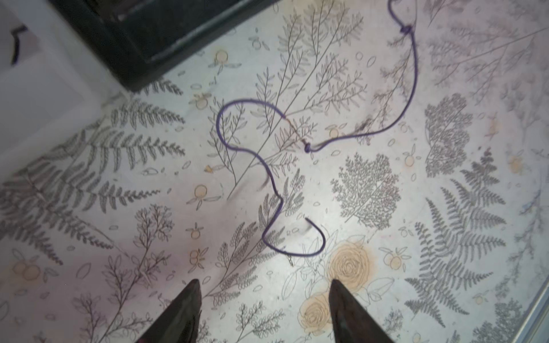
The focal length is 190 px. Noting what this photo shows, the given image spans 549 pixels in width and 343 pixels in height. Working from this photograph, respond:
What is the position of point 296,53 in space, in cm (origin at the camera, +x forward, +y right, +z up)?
(13.8, 2.1, 8.3)

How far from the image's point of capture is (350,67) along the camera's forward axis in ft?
0.478

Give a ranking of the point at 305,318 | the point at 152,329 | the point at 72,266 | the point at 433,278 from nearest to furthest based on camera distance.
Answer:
the point at 152,329 → the point at 72,266 → the point at 305,318 → the point at 433,278

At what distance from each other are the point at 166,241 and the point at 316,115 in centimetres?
13.1

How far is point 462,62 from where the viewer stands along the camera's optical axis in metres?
0.165

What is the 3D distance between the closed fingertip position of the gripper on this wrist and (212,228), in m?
0.054

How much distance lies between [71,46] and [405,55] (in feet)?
0.685

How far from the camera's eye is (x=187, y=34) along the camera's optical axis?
9.6cm

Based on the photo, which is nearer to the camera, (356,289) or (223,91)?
(223,91)

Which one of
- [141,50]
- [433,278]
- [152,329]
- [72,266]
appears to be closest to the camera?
[152,329]

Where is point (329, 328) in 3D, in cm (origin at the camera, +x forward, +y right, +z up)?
(14.6, 4.7, -10.8)

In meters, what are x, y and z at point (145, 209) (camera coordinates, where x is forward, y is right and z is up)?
(0.122, -0.077, -0.019)

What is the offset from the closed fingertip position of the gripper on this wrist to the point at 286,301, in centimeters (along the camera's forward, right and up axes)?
(4.4, 1.3, -3.3)

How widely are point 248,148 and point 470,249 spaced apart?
8.35 inches

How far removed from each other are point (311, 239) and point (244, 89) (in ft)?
0.364

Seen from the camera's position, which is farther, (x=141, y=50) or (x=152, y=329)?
(x=141, y=50)

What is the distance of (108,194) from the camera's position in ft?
0.387

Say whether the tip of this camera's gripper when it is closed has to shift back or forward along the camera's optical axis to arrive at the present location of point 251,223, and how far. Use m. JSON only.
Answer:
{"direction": "forward", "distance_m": 0.039}

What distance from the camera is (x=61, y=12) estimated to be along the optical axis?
69 mm

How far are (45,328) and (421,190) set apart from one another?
274 mm

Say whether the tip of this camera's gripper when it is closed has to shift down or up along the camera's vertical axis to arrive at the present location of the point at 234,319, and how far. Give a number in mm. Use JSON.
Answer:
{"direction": "down", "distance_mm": 41}

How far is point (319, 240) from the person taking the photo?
143mm

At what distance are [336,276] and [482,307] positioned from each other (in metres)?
0.149

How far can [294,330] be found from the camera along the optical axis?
0.141 m

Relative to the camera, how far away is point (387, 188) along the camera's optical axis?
15.3 centimetres

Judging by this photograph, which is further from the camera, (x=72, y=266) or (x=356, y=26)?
(x=356, y=26)

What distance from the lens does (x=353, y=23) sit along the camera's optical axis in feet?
0.478
